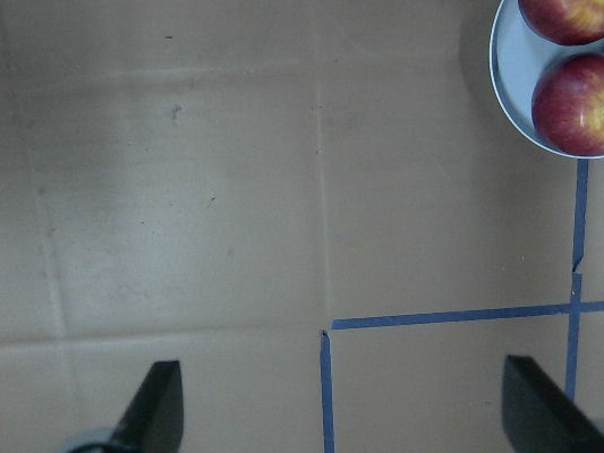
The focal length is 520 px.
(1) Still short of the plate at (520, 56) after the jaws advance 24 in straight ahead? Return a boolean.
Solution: false
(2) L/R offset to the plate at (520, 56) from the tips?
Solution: 17.1 cm to the right
